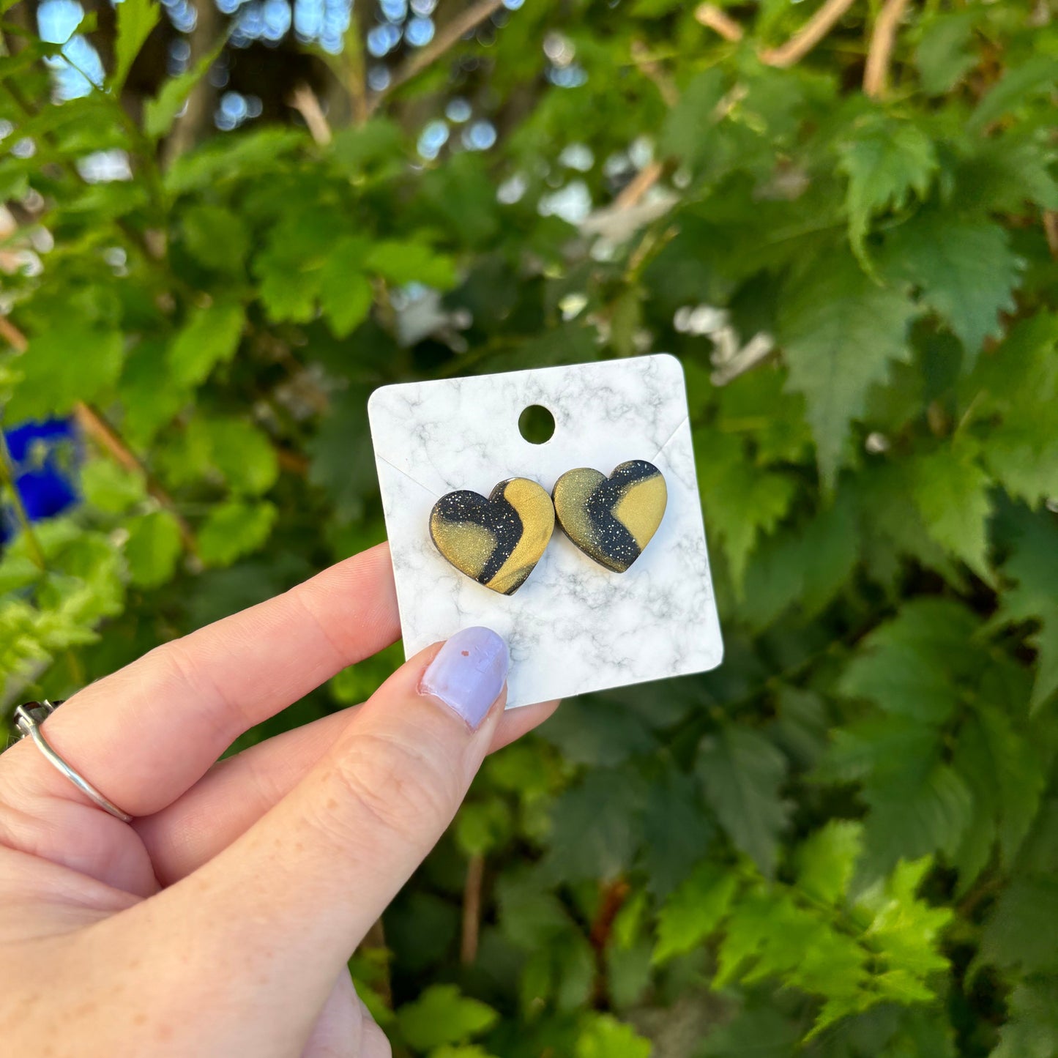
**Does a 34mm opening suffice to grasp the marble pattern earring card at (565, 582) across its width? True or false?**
False.

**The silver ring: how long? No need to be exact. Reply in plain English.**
I'd put the silver ring at 23mm.

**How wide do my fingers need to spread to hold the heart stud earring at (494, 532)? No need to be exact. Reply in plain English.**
Something like 18mm.

